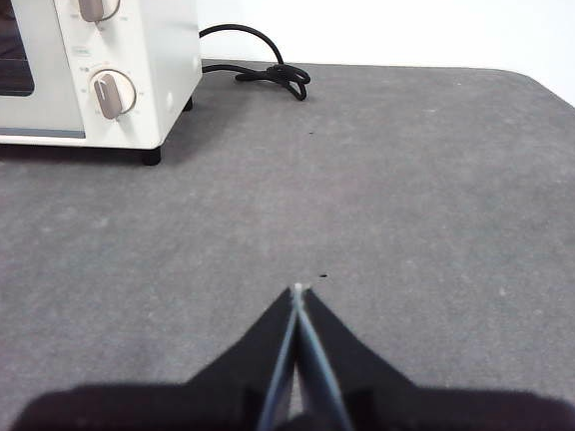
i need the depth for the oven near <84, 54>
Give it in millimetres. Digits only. 362
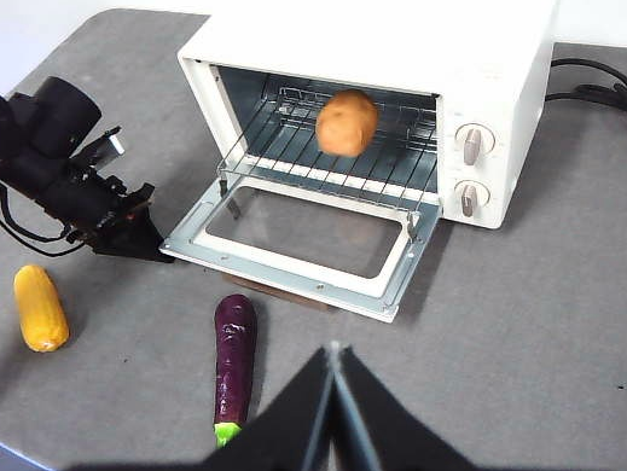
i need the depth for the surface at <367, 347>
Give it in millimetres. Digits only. 569
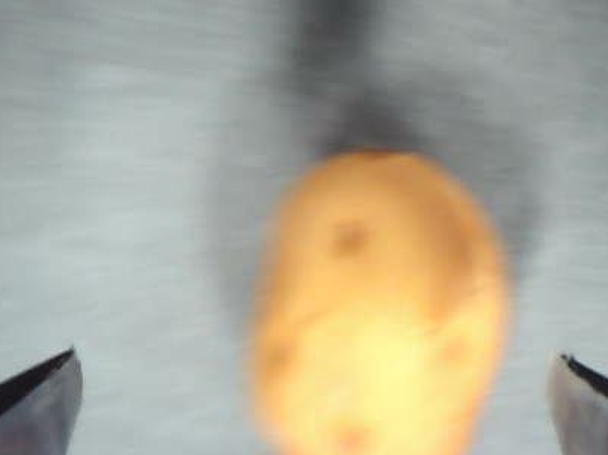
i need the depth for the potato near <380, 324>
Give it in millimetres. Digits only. 157
